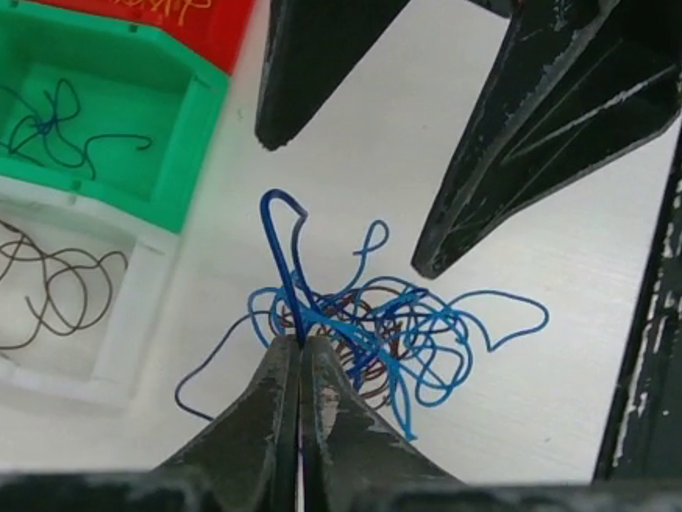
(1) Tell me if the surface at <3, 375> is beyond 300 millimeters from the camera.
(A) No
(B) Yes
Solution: B
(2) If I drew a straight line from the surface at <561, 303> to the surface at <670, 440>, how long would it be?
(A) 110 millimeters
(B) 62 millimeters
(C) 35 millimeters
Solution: A
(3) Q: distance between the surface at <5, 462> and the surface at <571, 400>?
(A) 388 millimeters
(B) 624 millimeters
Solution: A
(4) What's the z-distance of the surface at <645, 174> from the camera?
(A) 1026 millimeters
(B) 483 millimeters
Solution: B
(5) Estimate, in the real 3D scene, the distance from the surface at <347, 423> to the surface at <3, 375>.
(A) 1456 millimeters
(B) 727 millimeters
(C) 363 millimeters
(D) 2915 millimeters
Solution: C
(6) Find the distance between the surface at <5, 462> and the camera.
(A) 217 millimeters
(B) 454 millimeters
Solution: B
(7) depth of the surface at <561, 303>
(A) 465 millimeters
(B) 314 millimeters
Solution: A
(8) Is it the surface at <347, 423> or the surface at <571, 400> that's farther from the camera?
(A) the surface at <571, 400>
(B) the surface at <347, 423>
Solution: A
